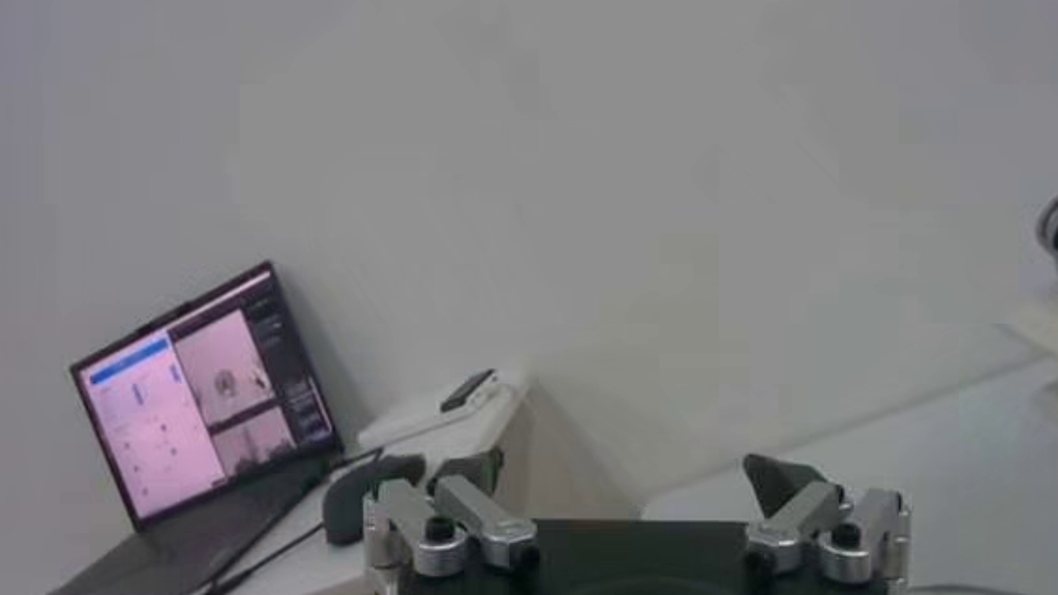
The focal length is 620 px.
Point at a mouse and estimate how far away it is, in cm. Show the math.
Position in the image: (343, 507)
Edge pixels: (326, 532), (402, 456)
Apparent size = √((402 − 326)² + (532 − 456)²) = 107 px
Actual size ≈ 8.4 cm
Distance from the camera = focal length × actual size ÷ apparent size = 620 × 8.4 ÷ 107 = 48.7 cm
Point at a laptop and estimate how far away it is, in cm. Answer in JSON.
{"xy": [201, 395], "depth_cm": 77.2}
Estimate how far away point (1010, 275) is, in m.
0.620
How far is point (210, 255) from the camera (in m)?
0.756
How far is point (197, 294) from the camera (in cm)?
77.4
